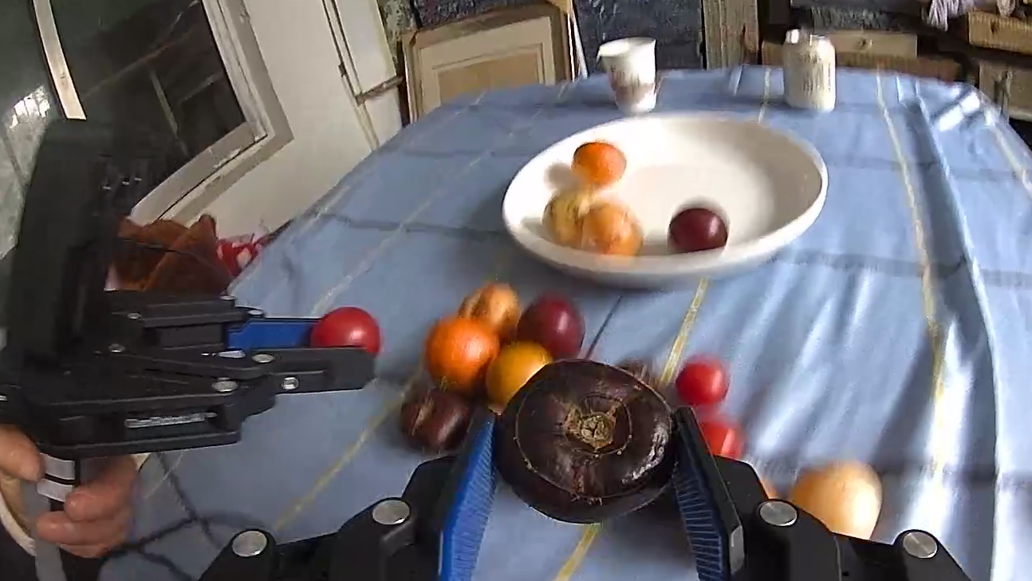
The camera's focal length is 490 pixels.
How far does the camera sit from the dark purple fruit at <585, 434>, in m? 0.109 metres
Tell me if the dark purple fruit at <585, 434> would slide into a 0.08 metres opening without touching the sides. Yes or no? yes
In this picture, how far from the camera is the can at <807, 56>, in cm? 46.5 centimetres
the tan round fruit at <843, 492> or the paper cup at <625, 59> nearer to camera the tan round fruit
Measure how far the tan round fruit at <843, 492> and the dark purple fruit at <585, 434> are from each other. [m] 0.125 metres
